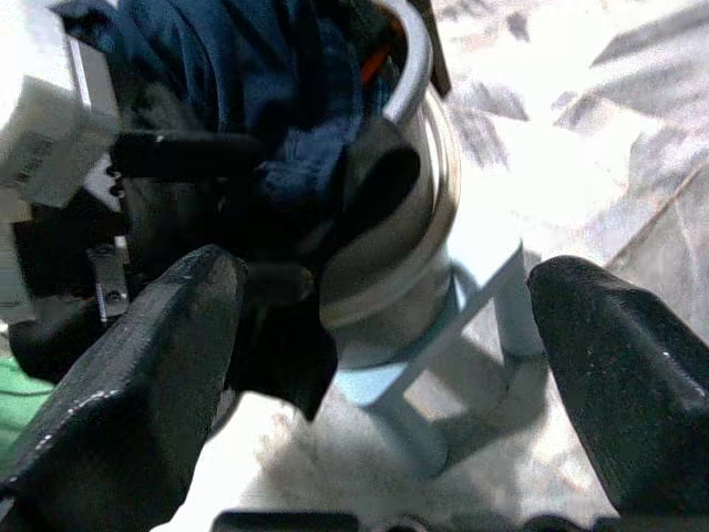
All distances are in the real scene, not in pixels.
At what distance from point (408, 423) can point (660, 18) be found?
42.09 inches

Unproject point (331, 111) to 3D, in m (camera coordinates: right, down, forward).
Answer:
(-0.016, -0.106, 0.319)

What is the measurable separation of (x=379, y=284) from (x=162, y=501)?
0.283 metres

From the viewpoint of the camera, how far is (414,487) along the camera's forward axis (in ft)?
2.196

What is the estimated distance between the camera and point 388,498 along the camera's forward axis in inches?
26.60

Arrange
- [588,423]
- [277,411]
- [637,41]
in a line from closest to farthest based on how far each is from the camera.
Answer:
[588,423] < [277,411] < [637,41]

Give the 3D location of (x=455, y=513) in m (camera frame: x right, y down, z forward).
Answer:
(0.144, 0.356, 0.631)

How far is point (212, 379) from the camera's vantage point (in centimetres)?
8.0

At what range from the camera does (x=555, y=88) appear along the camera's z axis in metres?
1.009

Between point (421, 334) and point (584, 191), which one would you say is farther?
point (584, 191)

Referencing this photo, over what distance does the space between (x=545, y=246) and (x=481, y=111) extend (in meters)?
0.411

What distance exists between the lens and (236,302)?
0.316ft

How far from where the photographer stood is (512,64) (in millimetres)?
1105

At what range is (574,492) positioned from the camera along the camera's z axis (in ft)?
1.925

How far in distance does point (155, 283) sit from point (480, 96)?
3.704ft

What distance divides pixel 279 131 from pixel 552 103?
87.5cm

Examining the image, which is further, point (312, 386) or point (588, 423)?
point (312, 386)

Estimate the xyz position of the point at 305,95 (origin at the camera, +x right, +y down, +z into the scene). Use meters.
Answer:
(-0.034, -0.115, 0.315)

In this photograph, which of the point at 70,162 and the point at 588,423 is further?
the point at 70,162

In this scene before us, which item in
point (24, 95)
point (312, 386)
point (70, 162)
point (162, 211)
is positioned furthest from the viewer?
point (312, 386)

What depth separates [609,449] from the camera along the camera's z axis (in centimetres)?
7.3

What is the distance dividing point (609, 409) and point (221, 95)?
0.283 meters

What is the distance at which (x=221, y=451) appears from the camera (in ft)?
2.667
